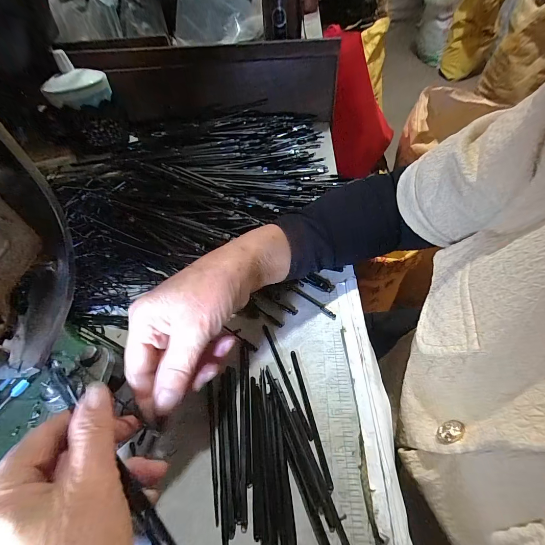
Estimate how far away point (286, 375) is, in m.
0.242
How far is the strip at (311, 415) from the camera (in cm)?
22.4
